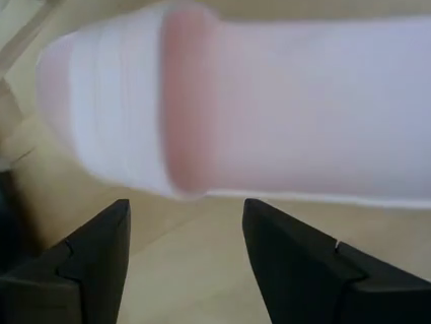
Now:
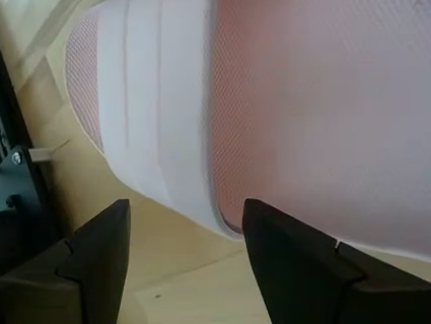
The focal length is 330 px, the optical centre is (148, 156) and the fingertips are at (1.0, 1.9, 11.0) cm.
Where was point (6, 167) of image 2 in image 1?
out of view
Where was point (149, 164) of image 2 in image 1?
[116, 155]
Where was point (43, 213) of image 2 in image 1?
[9, 217]
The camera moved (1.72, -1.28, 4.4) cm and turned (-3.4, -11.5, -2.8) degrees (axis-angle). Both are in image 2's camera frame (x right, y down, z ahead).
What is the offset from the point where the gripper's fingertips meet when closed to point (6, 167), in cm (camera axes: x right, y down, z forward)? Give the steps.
Match in image 1: out of view, so can't triangulate
Depth by eye ≈ 25.8 cm
Right of the camera = (x - centre x) * depth / focal length = (6 - 148) * 25.8 / 330 = -11.1 cm
Down from the camera = (y - centre y) * depth / focal length = (167 - 156) * 25.8 / 330 = 0.9 cm
Offset = (right, down, depth) - fingertips = (-11.1, 0.9, 25.8) - (1.0, 1.9, 11.0) = (-12.1, -1.0, 14.8) cm
Between the fingers? no
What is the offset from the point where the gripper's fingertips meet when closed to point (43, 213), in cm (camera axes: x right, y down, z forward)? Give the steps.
Match in image 1: (9, 217)
Lens distortion: small
With the camera's turn undone = (9, 217) rotated by (3.4, 11.5, 2.8) degrees = (81, 189)
Shift in x = 81 - 43 = 38 px
Pixels from centre = 81 - 148 = -67 px
Depth = (focal length * move right - pixels from centre * move ahead) / shift = (330 * 1.72 - (-67) * 4.4) / 38 = (567.6 - (-294.8)) / 38 = 862.4 / 38 = 22.7 cm
Right of the camera = (x - centre x) * depth / focal length = (43 - 148) * 22.7 / 330 = -7.2 cm
Down from the camera = (y - centre y) * depth / focal length = (213 - 156) * 22.7 / 330 = 3.9 cm
Offset = (right, down, depth) - fingertips = (-7.2, 3.9, 22.7) - (1.0, 1.9, 11.0) = (-8.2, 2.0, 11.7) cm
Between the fingers? no
